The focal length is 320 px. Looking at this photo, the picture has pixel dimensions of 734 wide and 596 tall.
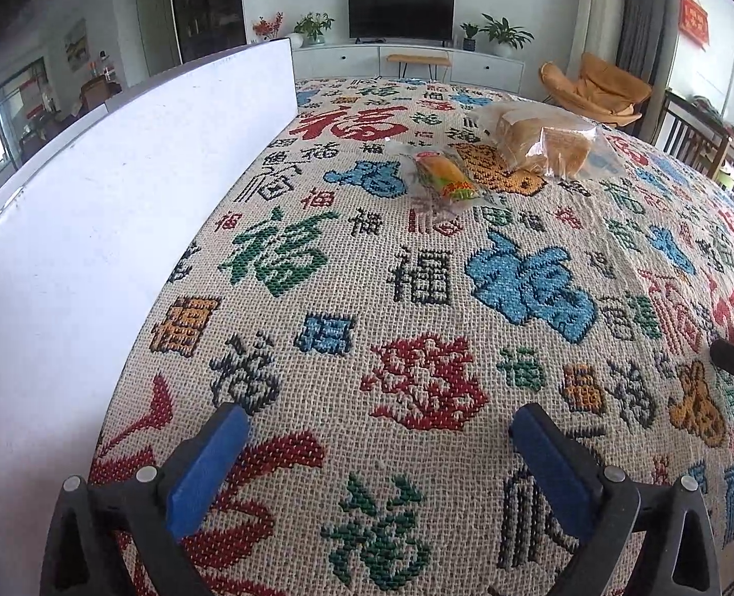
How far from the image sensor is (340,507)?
89mm

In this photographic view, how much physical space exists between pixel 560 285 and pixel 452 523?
129mm

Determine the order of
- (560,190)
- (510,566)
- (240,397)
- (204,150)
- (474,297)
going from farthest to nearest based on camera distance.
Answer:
1. (560,190)
2. (204,150)
3. (474,297)
4. (240,397)
5. (510,566)

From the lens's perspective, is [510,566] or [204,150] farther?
[204,150]

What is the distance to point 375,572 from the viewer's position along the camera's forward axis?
73mm

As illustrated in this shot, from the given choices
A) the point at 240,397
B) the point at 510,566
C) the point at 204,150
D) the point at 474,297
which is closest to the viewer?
the point at 510,566

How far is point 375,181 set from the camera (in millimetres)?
210

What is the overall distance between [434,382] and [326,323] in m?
0.05

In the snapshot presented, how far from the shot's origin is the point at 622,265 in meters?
0.16

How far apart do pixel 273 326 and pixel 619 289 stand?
0.19m

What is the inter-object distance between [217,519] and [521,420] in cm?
11.5

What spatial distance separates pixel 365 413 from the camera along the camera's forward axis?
0.11 metres

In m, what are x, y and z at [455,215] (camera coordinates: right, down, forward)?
(0.054, -0.052, 0.186)

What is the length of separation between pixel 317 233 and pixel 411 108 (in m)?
0.26

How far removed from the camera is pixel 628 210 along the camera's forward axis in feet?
0.67

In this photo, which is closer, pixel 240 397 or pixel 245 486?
pixel 245 486

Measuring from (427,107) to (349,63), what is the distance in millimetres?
2495

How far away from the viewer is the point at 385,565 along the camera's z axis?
2.94 inches

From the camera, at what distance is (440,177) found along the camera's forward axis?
7.28 inches

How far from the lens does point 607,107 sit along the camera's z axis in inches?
47.49

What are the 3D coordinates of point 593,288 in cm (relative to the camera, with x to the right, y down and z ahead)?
(12.8, -0.7, 14.5)

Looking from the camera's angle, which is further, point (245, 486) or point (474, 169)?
point (474, 169)

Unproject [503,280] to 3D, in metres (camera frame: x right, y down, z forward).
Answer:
(0.070, -0.010, 0.151)
